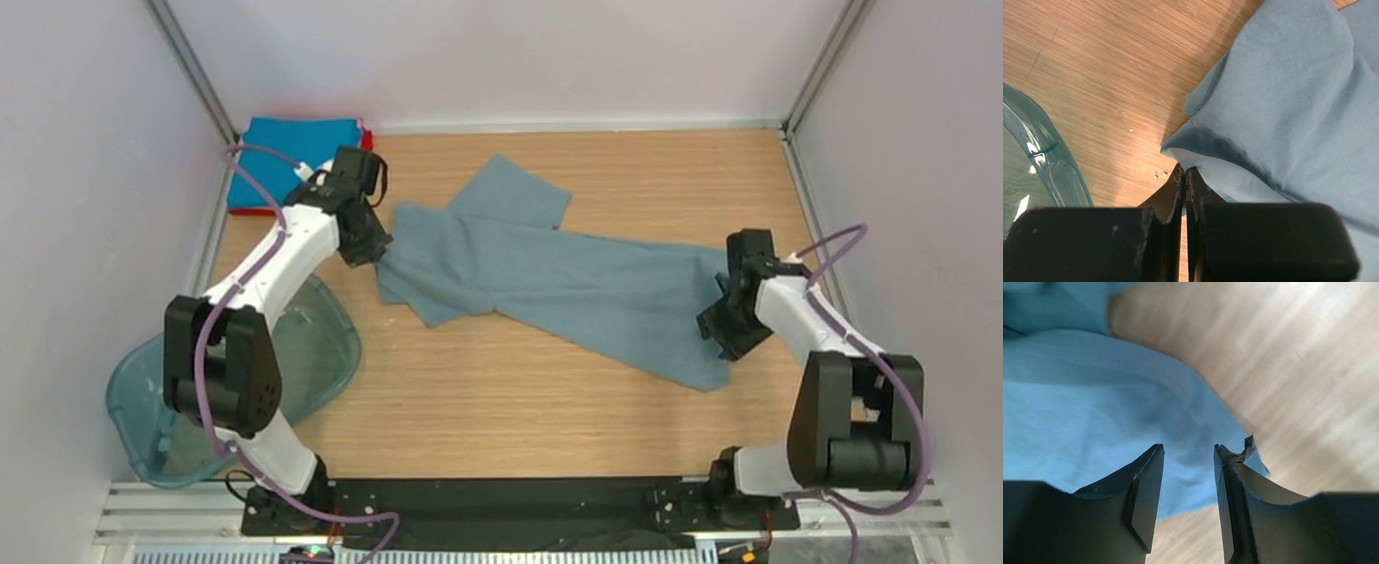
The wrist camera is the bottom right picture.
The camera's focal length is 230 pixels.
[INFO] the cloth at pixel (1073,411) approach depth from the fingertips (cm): 2.8
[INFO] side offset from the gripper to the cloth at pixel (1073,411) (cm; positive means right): -8.1
